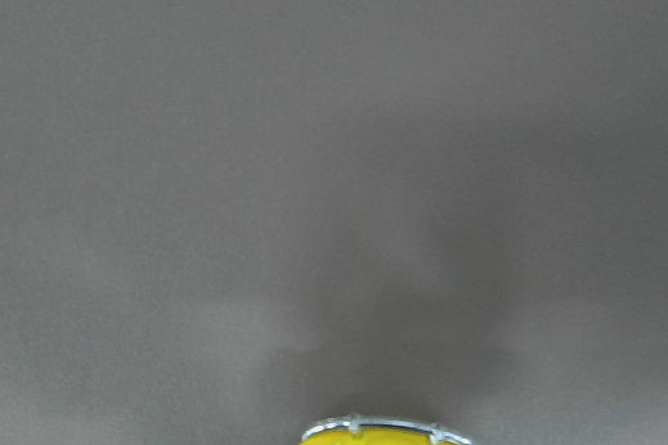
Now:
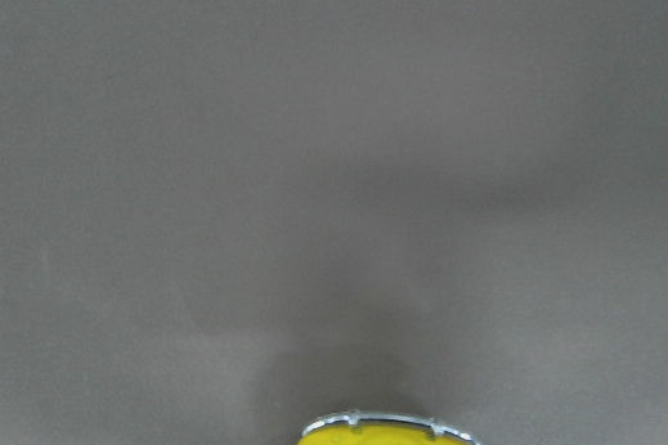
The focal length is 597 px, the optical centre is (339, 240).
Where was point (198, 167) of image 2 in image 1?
[182, 279]
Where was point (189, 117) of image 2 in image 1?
[172, 229]
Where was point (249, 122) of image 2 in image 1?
[232, 233]
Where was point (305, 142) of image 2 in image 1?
[290, 252]
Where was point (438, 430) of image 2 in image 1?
moved
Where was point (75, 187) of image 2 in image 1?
[60, 299]
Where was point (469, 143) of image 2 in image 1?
[457, 251]
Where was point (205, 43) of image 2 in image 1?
[187, 154]
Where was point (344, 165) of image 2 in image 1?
[329, 274]
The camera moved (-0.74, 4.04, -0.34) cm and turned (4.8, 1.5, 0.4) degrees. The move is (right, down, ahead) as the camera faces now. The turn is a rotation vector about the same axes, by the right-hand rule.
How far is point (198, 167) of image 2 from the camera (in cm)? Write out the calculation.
Same point in image 1: (182, 279)
Lens distortion: small
With the camera's turn undone = (182, 279) rotated by (-4.8, -1.5, -0.4) degrees = (164, 331)
Shift in y = 331 − 167 = 164 px
Pixels from centre = 331 − 240 = 91 px
Depth = (focal length × move down − pixels from centre × move ahead) / shift = (597 × 4.04 − 91 × (-0.34)) / 164 = (2411.88 − (-30.94)) / 164 = 2442.82 / 164 = 14.9 cm
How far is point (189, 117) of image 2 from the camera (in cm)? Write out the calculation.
Same point in image 1: (172, 229)
Lens distortion: small
With the camera's turn undone = (172, 229) rotated by (-4.8, -1.5, -0.4) degrees = (155, 280)
Shift in y = 280 − 117 = 163 px
Pixels from centre = 280 − 240 = 40 px
Depth = (focal length × move down − pixels from centre × move ahead) / shift = (597 × 4.04 − 40 × (-0.34)) / 163 = (2411.88 − (-13.6)) / 163 = 2425.48 / 163 = 14.9 cm
